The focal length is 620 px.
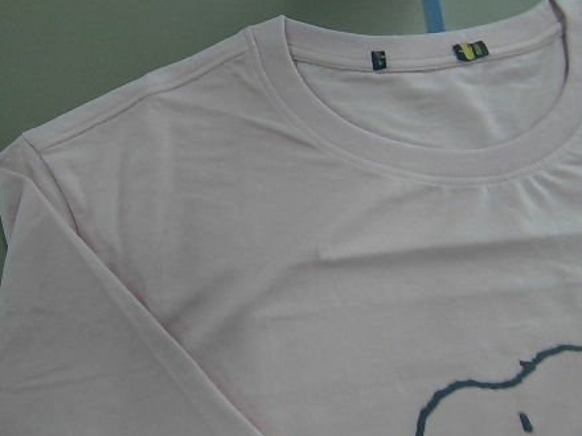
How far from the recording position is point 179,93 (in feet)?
1.06

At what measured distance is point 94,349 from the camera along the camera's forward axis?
0.897 feet

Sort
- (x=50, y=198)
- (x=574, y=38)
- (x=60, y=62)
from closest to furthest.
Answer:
(x=50, y=198) < (x=60, y=62) < (x=574, y=38)

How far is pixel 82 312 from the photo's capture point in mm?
278

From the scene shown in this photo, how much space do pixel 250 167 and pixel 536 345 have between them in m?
0.16

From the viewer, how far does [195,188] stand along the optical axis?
30.4cm

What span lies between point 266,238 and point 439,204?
88mm

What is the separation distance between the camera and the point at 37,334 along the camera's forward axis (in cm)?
27.4

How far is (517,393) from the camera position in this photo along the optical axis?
281mm

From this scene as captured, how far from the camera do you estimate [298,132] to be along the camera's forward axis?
319 millimetres

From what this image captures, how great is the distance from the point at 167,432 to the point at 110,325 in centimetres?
5.4

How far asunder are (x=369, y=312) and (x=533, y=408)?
0.08 metres

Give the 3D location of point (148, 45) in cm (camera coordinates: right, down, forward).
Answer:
(-7.8, -9.5, 33.3)

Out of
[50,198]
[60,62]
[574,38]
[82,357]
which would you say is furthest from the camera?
[574,38]

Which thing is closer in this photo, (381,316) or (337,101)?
(381,316)

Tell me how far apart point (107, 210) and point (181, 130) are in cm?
5.7

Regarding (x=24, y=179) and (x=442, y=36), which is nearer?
(x=24, y=179)

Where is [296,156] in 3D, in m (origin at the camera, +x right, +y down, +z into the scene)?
(0.003, -0.031, 0.315)

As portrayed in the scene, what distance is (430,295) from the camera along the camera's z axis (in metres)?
0.29

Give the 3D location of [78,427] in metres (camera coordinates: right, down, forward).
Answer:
(-0.091, 0.090, 0.261)

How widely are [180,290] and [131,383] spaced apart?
1.84 inches

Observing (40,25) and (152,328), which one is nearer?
(152,328)

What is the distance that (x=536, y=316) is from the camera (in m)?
0.29
